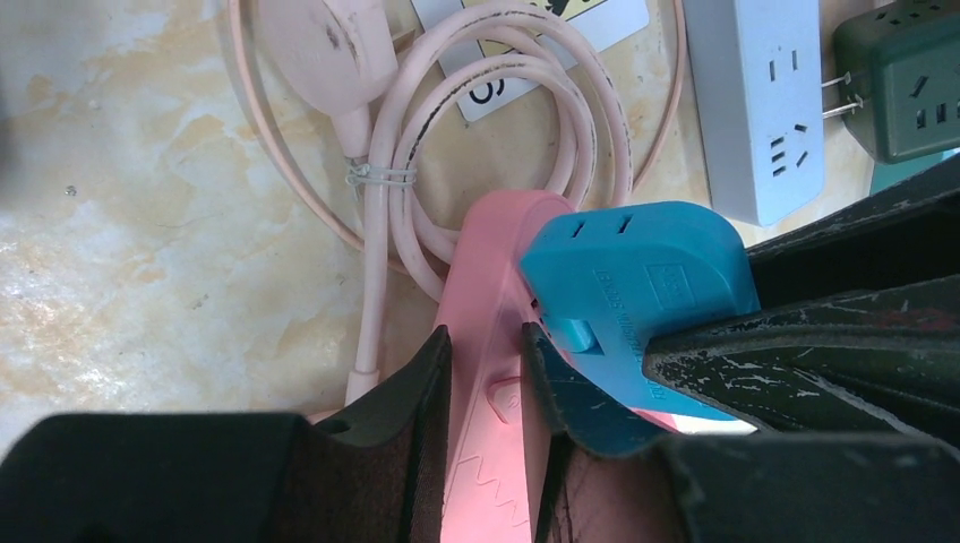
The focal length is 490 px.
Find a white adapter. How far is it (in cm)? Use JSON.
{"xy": [754, 36], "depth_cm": 18.1}
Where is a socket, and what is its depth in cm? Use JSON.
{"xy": [898, 42], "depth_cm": 19.4}
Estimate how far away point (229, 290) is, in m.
0.15
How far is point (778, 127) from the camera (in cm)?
19.9
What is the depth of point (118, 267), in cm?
14.1
